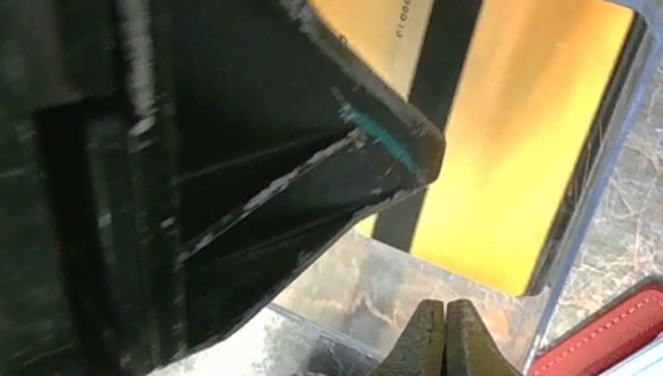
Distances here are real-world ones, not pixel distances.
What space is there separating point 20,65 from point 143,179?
2.3 cm

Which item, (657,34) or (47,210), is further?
(657,34)

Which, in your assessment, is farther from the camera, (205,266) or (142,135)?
(205,266)

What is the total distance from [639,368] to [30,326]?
164 millimetres

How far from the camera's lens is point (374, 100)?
0.436ft

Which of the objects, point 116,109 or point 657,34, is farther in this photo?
point 657,34

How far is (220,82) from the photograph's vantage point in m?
0.106

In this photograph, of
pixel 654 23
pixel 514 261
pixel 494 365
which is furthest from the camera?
pixel 514 261

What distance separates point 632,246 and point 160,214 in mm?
144

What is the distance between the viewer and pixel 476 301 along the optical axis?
22.0 centimetres

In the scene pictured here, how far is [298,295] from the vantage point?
0.249m

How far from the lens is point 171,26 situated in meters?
0.095

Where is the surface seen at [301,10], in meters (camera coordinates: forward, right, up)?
(0.105, -0.004, 0.025)

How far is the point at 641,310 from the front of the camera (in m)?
0.192

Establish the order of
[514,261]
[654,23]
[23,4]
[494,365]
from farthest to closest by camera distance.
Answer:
[514,261] > [654,23] > [494,365] > [23,4]

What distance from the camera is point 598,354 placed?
0.202 meters

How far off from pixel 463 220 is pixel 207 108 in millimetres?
110

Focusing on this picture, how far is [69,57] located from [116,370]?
0.152 feet

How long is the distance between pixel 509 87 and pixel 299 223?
0.251ft

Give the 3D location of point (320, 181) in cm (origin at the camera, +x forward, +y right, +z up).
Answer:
(13.6, -0.1, 0.1)

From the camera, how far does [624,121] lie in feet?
0.597

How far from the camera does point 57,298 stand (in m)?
0.093

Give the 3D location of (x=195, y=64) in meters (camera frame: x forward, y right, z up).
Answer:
(0.101, -0.018, 0.017)
